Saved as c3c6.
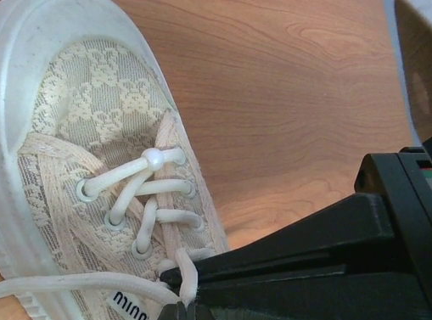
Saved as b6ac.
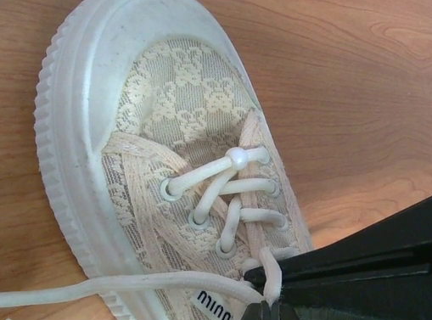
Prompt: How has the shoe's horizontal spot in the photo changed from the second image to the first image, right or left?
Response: left

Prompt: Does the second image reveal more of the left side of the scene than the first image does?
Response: yes

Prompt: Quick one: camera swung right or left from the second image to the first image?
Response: right

